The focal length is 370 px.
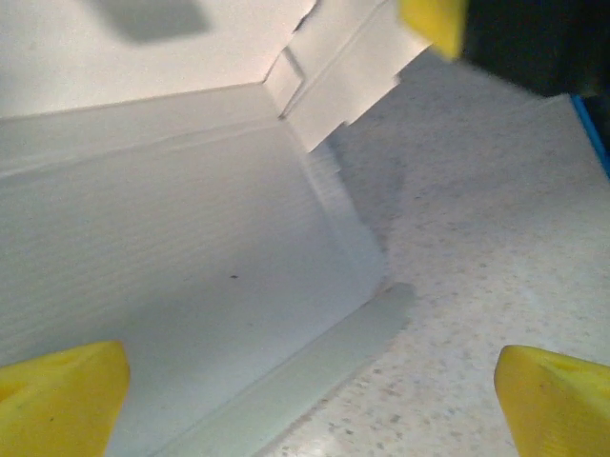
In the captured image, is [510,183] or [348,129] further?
[510,183]

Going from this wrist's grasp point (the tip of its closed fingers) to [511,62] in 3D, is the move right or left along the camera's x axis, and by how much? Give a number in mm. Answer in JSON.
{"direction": "right", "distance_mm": 68}

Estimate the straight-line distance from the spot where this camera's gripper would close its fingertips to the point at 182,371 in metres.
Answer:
0.096

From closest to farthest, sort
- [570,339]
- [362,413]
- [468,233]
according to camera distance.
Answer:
[362,413], [468,233], [570,339]

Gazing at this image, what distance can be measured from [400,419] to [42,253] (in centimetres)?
20.4

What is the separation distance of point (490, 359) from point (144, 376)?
23.6 centimetres

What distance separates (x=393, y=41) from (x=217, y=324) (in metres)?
0.153

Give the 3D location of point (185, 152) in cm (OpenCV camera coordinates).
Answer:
(-6.4, -4.0, 19.7)

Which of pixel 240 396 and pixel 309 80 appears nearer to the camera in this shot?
pixel 240 396

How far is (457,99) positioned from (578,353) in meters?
0.259

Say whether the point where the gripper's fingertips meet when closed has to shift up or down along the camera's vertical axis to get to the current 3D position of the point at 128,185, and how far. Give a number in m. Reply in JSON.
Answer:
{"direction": "up", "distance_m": 0.055}

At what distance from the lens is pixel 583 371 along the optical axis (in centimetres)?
7.3

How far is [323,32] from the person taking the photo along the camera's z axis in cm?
18.7

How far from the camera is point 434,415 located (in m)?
0.229

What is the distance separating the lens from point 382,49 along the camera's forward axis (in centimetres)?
16.8

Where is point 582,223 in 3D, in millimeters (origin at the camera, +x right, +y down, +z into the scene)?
(316, -5, 417)

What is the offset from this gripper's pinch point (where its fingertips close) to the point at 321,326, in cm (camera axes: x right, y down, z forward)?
(0.8, 2.1, 11.5)

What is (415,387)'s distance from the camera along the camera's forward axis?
0.228m

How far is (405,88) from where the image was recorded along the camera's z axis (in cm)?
31.7

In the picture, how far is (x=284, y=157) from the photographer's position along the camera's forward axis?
229 mm

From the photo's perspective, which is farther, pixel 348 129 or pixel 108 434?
pixel 348 129

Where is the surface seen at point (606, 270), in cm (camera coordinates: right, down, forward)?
(33.9, 4.8, 41.2)

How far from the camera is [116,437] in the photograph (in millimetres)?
146

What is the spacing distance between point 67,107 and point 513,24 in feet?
0.609

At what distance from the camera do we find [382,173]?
270mm

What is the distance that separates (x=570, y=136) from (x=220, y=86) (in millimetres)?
471

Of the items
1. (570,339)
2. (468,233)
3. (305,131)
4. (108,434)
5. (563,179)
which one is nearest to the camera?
(108,434)
